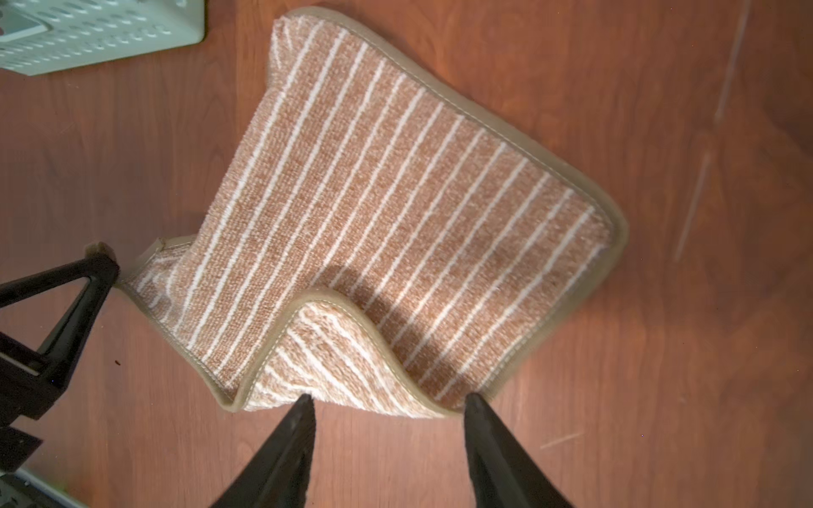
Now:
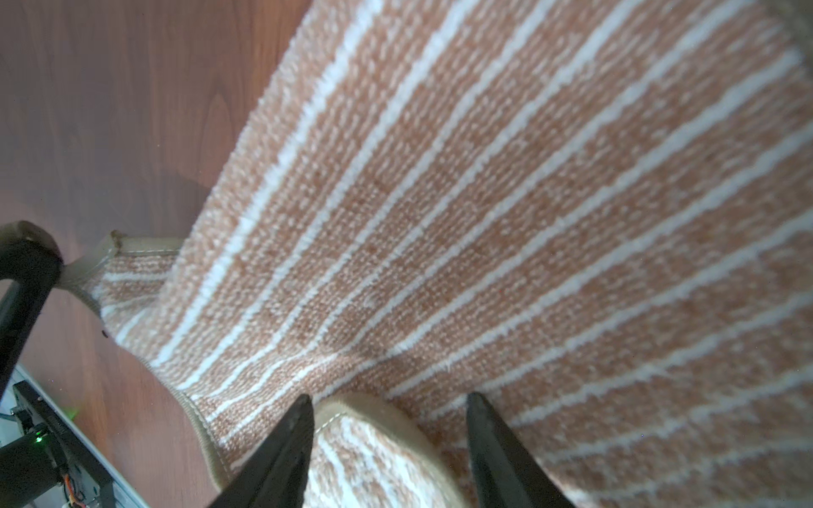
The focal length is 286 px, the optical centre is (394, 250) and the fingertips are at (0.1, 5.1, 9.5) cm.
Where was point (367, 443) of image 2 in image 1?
[315, 320]
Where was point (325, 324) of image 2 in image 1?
[285, 250]
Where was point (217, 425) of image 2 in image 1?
[222, 374]
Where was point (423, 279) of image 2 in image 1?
[333, 213]
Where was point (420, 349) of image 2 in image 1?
[339, 253]
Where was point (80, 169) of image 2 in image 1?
[111, 230]
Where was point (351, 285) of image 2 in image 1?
[296, 222]
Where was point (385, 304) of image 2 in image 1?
[317, 232]
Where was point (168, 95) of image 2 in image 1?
[184, 164]
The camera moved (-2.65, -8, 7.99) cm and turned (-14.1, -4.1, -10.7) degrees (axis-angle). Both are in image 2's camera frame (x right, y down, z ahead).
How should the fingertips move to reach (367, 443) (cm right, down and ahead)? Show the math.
Same point in image 1: (315, 320)
Lens distortion: small
With the camera's turn undone = (315, 320) rotated by (14.1, 4.1, 10.7) degrees = (333, 235)
Disparity in y = 235 − 443 = -208 px
Pixels from centre = 235 − 250 = -15 px
Depth = (focal length × move down − pixels from centre × move ahead) ÷ disparity = (286 × (-8) − (-15) × 7.99) ÷ (-208) = (-2288 − (-119.85)) ÷ (-208) = -2168.15 ÷ (-208) = 10.4 cm
Right of the camera ≈ -1.0 cm
Down from the camera ≈ 6.6 cm
Offset = (right, down, depth) − fingertips = (-1.0, 6.6, 10.4) − (0.1, 5.1, 9.5) = (-1.1, 1.5, 0.9) cm
If I closed now, would that point be between the fingertips? maybe
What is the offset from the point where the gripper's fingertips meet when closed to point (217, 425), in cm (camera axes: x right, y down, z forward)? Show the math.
Same point in image 1: (222, 374)
Lens distortion: small
With the camera's turn undone = (222, 374) rotated by (14.1, 4.1, 10.7) degrees = (246, 266)
Disparity in y = 266 − 425 = -159 px
Pixels from centre = 266 − 250 = 16 px
Depth = (focal length × move down − pixels from centre × move ahead) ÷ disparity = (286 × (-8) − 16 × 7.99) ÷ (-159) = (-2288 − 127.84) ÷ (-159) = -2415.84 ÷ (-159) = 15.2 cm
Right of the camera ≈ -9.5 cm
Down from the camera ≈ 8.7 cm
Offset = (right, down, depth) − fingertips = (-9.5, 8.7, 15.2) − (0.1, 5.1, 9.5) = (-9.6, 3.6, 5.7) cm
If I closed now, would that point be between the fingertips? no
